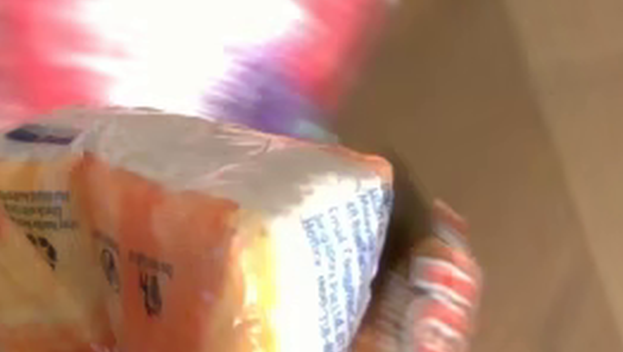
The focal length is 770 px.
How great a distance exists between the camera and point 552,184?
0.466 m

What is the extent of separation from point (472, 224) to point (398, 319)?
0.098m

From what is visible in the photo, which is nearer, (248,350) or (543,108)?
(248,350)

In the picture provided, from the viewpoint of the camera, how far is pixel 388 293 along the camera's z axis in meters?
0.325

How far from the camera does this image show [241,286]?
69 mm

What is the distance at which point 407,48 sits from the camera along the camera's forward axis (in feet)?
1.202

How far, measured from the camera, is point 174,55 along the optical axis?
18.8cm

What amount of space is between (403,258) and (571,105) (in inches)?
6.55

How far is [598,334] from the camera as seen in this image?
0.501 metres

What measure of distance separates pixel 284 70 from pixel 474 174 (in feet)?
0.681

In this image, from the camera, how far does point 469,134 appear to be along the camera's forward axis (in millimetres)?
401

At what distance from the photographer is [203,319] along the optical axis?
7.1 cm

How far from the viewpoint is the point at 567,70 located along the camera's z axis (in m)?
0.438

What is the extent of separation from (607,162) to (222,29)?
1.053 feet

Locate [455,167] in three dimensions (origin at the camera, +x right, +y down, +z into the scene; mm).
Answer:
(69, -4, 391)

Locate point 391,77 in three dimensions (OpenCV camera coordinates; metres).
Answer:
(0.034, -0.044, 0.356)

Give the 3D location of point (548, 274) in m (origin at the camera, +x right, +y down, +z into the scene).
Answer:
(0.133, 0.057, 0.457)

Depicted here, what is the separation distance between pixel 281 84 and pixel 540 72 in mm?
267

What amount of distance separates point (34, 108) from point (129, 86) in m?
0.024
